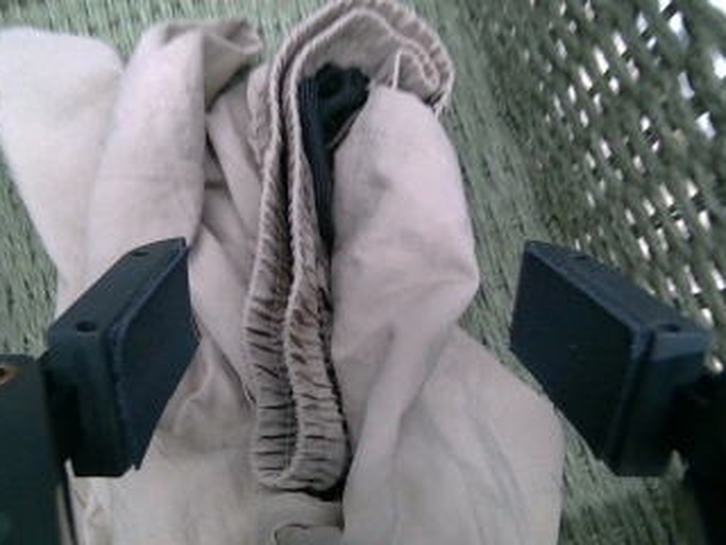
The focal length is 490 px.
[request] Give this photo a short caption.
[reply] Open gripper over crumpled pale cloth
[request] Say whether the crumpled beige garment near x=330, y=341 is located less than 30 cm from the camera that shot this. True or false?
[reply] true
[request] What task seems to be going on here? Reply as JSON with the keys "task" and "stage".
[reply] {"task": "picking up a piece of fabric", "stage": "jaws open, not yet gripping"}
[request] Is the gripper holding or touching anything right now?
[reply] No, its jaws are open and nothing is gripped between them.
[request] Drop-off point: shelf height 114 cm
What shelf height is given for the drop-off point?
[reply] The shelf height given is 114 cm.
